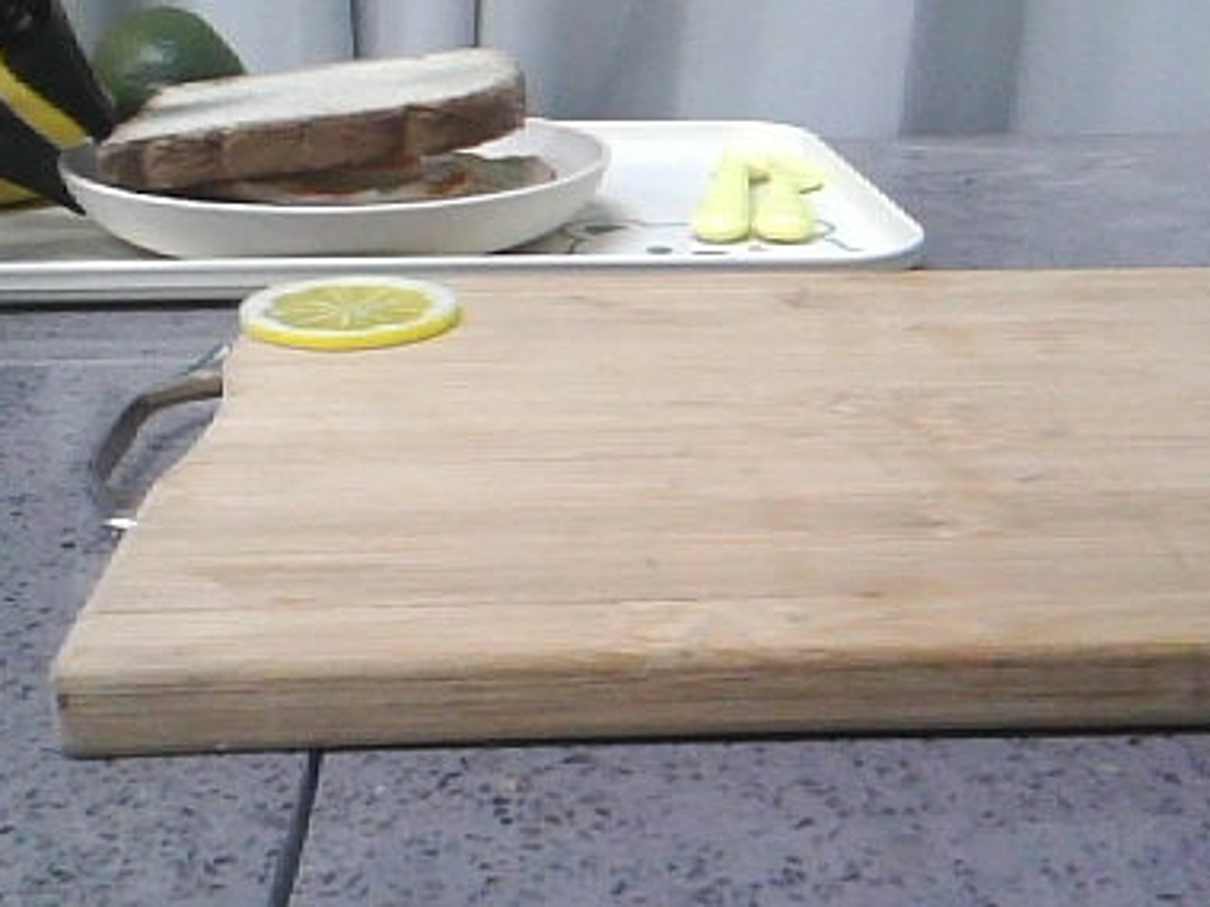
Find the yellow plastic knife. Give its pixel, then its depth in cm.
(778, 221), 56.1 cm
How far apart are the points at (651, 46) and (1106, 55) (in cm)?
24.4
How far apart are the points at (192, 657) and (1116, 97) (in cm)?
73.1
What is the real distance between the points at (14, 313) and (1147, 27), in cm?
60.7
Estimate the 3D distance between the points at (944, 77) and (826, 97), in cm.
7.1
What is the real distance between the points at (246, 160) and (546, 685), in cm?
31.7
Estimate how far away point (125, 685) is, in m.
0.249
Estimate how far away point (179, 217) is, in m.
0.487
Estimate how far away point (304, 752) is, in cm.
25.5
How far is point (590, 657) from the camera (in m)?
0.255
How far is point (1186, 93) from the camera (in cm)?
82.0
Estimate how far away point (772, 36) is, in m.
0.818
